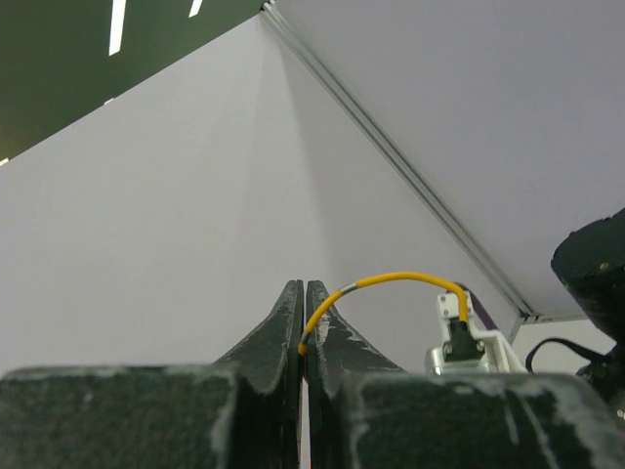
What distance is the spot at pixel x=16, y=313 from the camera at? A rough figure will do. Use a full sentence.
The camera is separated from the spot at pixel x=16, y=313 by 58 cm.
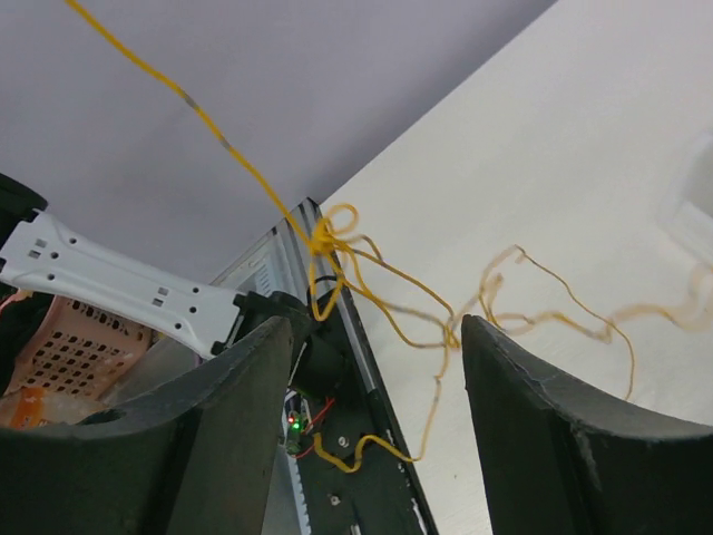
What distance is the spot at pixel x=361, y=90 from the camera at? A rough figure will do. Use a full sentence.
The camera is separated from the spot at pixel x=361, y=90 by 67 cm.
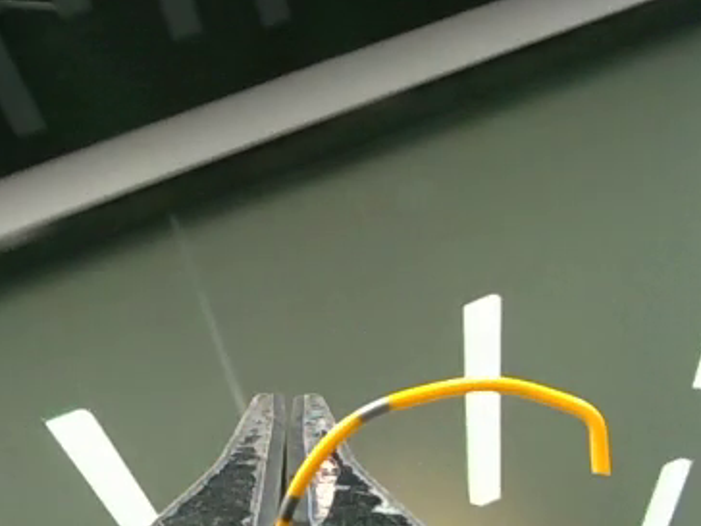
What distance is the spot at pixel x=440, y=68 from the camera at? A rough figure will do. Use a full sentence.
The camera is separated from the spot at pixel x=440, y=68 by 131 cm.
